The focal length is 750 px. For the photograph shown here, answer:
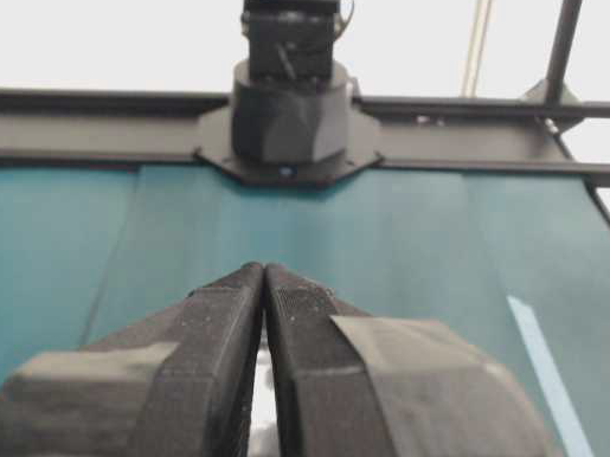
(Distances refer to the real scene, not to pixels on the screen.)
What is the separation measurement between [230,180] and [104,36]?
851 millimetres

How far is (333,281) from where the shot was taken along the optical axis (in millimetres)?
574

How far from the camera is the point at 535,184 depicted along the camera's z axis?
2.395 ft

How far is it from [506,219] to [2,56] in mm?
1154

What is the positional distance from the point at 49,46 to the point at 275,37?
94.5cm

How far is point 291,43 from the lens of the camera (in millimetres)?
658

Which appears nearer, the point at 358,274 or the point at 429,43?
the point at 358,274

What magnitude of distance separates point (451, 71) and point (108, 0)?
2.169 ft

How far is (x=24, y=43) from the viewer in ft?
4.756

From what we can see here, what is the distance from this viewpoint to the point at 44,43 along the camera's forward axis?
144.9cm

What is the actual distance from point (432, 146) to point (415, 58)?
0.690m

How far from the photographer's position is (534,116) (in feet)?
2.836

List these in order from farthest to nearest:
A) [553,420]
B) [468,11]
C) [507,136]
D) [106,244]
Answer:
[468,11] → [507,136] → [106,244] → [553,420]

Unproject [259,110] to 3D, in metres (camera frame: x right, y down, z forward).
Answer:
(-0.041, -0.107, 0.687)

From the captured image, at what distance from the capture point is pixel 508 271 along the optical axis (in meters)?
0.593

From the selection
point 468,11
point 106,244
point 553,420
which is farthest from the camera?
point 468,11

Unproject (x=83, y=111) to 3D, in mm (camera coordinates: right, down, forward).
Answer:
(-252, -133, 854)

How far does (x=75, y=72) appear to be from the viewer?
4.838ft

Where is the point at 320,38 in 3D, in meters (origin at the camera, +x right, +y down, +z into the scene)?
(0.013, -0.164, 0.654)

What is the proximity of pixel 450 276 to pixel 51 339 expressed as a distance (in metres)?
0.298

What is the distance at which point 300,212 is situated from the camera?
0.664 m

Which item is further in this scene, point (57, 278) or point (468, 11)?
point (468, 11)

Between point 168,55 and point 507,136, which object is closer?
point 507,136
